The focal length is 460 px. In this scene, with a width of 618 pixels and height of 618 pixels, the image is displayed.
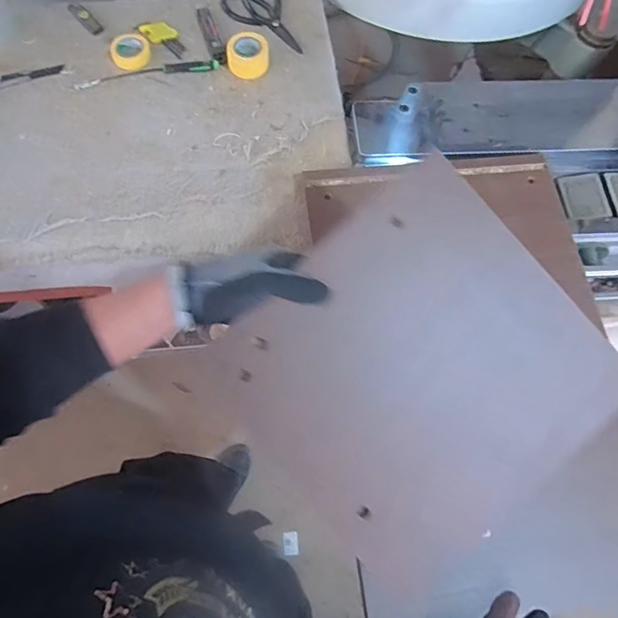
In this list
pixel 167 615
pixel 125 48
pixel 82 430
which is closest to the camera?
pixel 167 615

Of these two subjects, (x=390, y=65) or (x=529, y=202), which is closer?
(x=529, y=202)

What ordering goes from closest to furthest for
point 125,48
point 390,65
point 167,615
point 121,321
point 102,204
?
point 167,615, point 121,321, point 102,204, point 125,48, point 390,65

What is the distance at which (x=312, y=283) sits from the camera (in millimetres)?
427

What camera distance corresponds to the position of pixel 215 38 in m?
0.736

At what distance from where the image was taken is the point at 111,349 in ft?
1.312

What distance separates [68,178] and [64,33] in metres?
0.290

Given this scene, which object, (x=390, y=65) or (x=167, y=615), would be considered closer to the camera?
(x=167, y=615)

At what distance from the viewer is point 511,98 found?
0.719 meters

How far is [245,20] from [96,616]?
2.792 feet

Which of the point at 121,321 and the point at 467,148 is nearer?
the point at 121,321

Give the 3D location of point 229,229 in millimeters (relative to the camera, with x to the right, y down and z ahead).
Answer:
(-114, -113, 638)

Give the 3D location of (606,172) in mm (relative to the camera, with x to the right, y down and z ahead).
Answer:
(462, -215, 733)

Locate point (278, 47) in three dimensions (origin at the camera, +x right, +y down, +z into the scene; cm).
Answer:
(-5.2, -43.3, 72.8)

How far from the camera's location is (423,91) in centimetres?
71.6

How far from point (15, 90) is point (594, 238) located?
964mm

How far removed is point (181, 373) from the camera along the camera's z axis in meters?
1.510

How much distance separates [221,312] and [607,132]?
0.884m

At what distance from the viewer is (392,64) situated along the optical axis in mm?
1935

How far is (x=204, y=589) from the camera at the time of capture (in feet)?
1.119

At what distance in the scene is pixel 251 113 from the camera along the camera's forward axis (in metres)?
0.698

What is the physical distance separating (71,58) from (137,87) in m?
0.128

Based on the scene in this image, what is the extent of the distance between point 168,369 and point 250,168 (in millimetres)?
995
